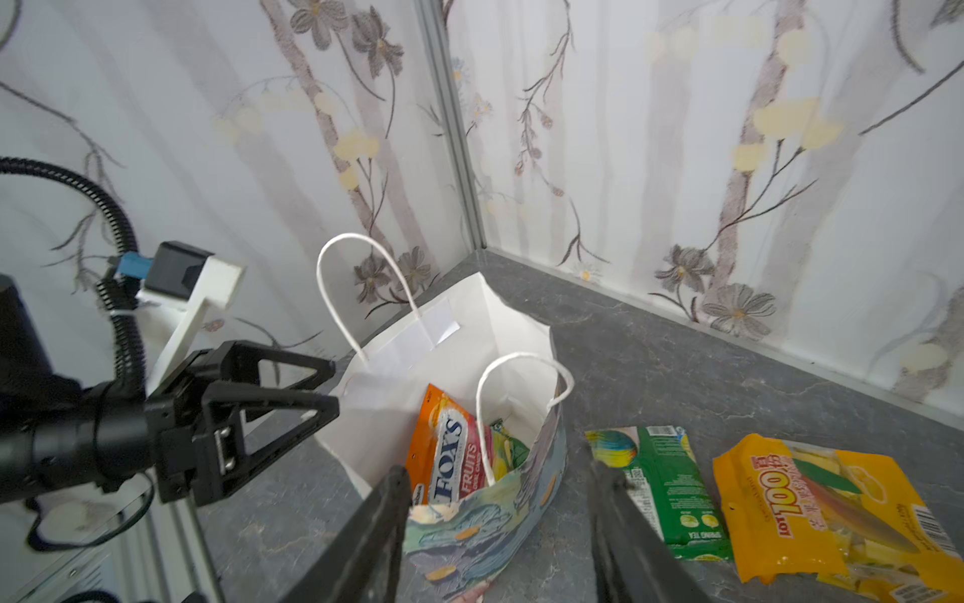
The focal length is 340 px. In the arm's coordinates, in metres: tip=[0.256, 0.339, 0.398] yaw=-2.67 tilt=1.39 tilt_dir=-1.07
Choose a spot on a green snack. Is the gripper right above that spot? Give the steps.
Green snack: pixel (663, 485)
Spot straight below the gripper: below the image
Gap right in the image ≈ 0.140 m
Gap up in the image ≈ 0.143 m
Image right, in the arm's axes = (cos(yaw), sin(yaw)) = (cos(-2.67), sin(-2.67)) = (-0.891, -0.454)
Image up, in the arm's axes = (-sin(yaw), cos(yaw)) = (0.454, -0.891)
Move = gap right × image right + gap up × image up = 0.140 × (-0.891, -0.454) + 0.143 × (0.454, -0.891) = (-0.060, -0.191) m
Goal = tip + move = (0.256, 0.339) + (-0.060, -0.191) = (0.196, 0.148) m
Length of the move = √((-0.060)² + (-0.191)²) = 0.200 m
Lined up (within 0.02 m)? 0.200 ≥ 0.02, so no
